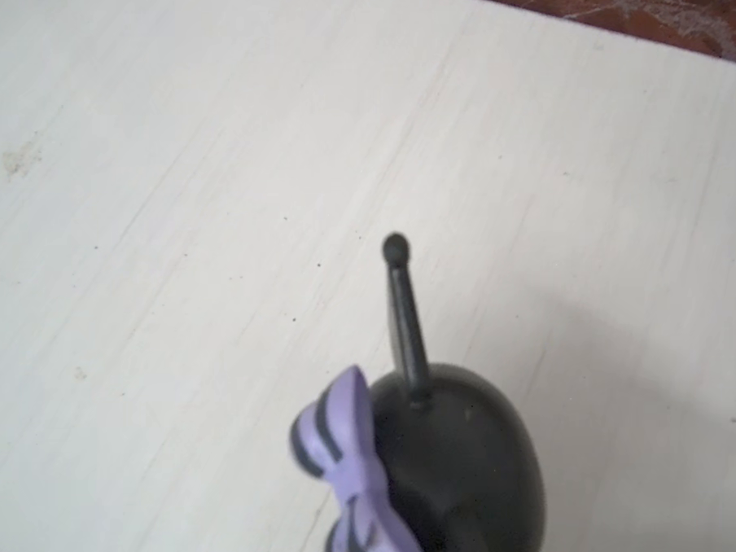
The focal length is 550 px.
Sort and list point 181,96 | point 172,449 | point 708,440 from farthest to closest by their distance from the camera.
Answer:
1. point 181,96
2. point 172,449
3. point 708,440

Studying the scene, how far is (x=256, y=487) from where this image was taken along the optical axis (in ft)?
0.428

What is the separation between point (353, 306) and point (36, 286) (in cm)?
9.3

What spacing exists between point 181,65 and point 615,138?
14.2 centimetres

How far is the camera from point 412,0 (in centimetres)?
19.4

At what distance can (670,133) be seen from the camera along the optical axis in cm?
15.4

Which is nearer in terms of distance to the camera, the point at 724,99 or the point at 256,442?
the point at 256,442

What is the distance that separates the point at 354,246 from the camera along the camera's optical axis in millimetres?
155

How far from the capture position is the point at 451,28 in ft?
0.609

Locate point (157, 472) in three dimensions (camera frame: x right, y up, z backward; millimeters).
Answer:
(-51, -45, -137)

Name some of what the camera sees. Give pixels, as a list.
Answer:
- dark purple-black figurine (458, 479)

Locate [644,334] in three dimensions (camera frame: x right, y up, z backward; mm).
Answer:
(68, -14, -130)

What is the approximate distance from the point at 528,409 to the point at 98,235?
0.132 m

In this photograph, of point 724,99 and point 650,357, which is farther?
point 724,99

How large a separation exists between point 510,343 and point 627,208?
1.93 inches

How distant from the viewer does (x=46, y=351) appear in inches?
6.20

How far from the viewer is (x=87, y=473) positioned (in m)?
0.140

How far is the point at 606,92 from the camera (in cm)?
16.4
